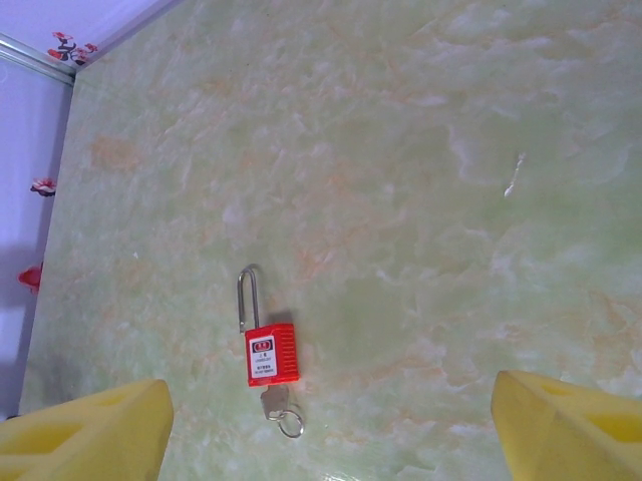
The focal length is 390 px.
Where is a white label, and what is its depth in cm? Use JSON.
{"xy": [262, 346], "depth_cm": 31.1}
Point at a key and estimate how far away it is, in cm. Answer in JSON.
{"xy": [275, 396], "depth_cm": 30.4}
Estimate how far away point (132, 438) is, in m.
0.078
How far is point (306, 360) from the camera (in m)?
0.308
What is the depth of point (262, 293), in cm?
34.8
